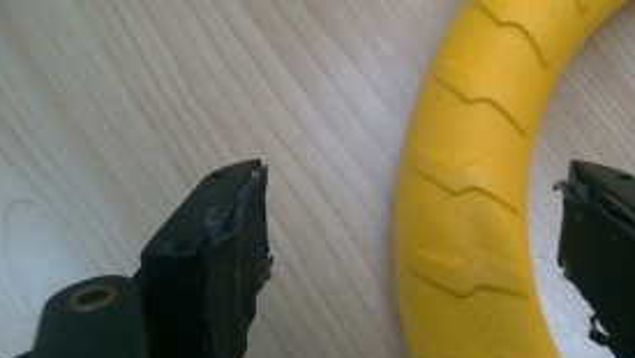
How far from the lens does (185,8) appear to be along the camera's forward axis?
20.3 cm

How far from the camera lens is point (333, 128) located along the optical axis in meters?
0.18

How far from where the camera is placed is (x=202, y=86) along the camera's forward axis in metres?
0.19

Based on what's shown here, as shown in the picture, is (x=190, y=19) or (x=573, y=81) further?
(x=190, y=19)

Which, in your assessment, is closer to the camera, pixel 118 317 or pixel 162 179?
pixel 118 317

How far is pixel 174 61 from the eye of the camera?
198mm

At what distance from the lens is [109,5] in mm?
208

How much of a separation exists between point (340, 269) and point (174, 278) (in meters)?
0.10

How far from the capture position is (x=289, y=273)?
0.17 metres

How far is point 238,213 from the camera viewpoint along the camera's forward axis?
0.09 meters

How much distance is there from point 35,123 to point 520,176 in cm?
17.6

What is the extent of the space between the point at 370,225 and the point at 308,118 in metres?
0.04

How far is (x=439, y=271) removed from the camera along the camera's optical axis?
5.16 inches

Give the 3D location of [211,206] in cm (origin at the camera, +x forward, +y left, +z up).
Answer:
(8.4, 1.7, -0.4)

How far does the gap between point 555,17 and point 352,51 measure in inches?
2.96

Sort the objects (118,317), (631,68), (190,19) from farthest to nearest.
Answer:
(190,19), (631,68), (118,317)

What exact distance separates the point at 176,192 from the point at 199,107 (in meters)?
0.03

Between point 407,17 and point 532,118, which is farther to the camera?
point 407,17

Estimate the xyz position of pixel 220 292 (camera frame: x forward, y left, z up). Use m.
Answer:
(0.077, 0.014, -0.017)

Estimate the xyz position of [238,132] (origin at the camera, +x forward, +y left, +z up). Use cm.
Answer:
(18.8, 2.8, 1.7)

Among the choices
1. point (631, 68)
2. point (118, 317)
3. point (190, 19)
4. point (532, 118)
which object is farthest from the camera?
point (190, 19)

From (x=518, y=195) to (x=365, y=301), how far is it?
0.06 m

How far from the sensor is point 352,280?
6.69 inches
